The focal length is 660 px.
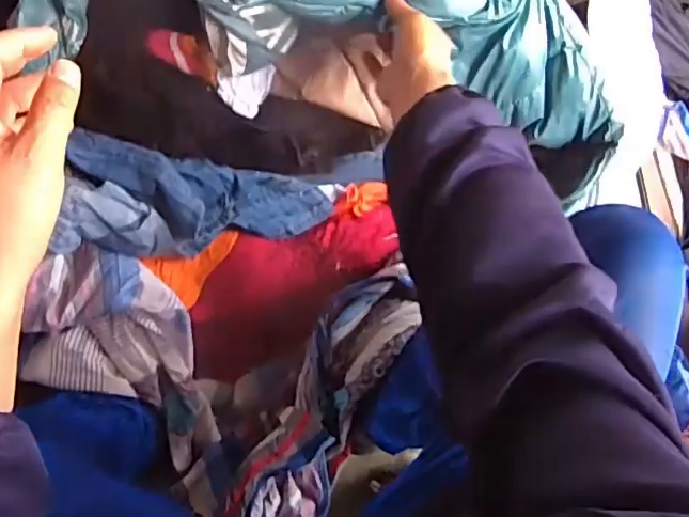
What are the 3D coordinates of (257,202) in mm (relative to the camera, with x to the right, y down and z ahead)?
(-110, -71, 826)

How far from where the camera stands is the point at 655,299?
491 millimetres

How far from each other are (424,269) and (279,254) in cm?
39.3

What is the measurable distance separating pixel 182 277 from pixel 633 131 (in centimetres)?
71.9

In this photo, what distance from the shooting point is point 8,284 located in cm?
29.8

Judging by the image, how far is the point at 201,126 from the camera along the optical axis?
29.16 inches

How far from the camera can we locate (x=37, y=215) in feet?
0.98

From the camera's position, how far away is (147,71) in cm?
70.5

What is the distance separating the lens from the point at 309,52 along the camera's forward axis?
73.2 centimetres

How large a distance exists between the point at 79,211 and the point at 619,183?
2.665 ft

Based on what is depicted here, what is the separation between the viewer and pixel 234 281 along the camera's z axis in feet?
2.78

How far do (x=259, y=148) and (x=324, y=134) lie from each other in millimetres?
89

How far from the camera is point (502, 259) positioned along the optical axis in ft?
1.34

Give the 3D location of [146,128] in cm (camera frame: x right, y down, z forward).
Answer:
(-23.2, -15.3, 73.8)

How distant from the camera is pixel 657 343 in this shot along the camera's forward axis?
0.50 metres

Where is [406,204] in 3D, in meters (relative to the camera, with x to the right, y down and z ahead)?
(0.047, -0.039, 0.490)
